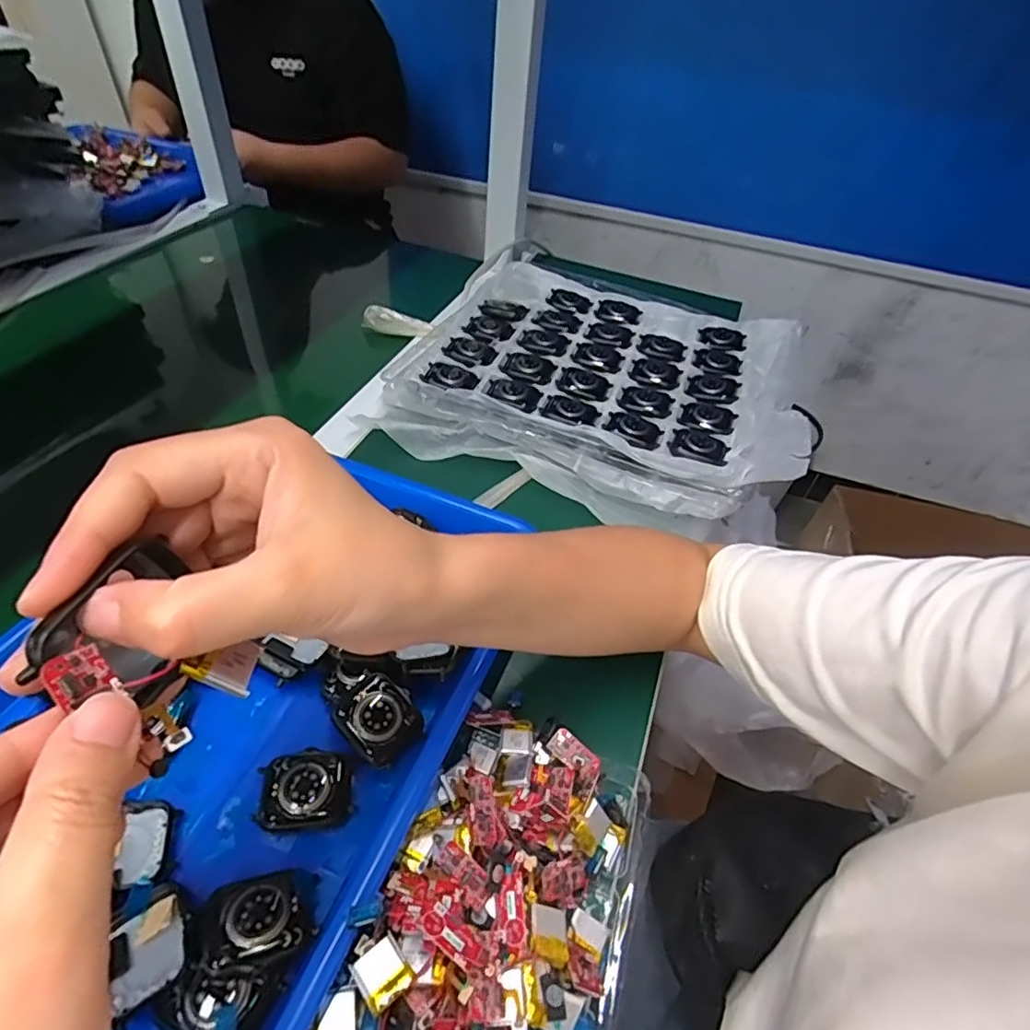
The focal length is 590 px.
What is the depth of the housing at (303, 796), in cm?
29.3
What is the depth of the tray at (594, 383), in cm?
53.9
